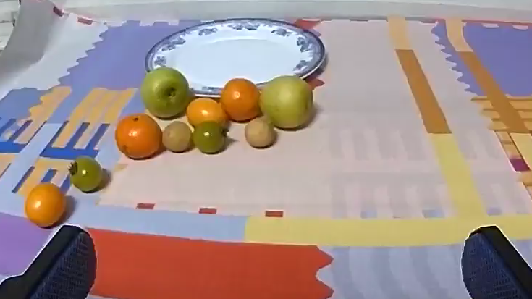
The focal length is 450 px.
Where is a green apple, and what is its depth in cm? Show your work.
Location: (166, 95)
Edge pixels: (142, 100), (188, 84)
Apparent span = sqrt((188 - 142)**2 + (100 - 84)**2) = 49 px
Physical span ~ 4.8 cm
Distance from the camera = focal length * physical span / apparent span = 450 * 4.8 / 49 = 44.1 cm
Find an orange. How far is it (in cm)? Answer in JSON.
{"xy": [137, 135], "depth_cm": 37.1}
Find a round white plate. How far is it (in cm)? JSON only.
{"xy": [258, 50], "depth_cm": 57.0}
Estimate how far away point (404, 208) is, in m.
0.321
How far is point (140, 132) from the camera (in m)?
0.372
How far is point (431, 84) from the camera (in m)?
0.491
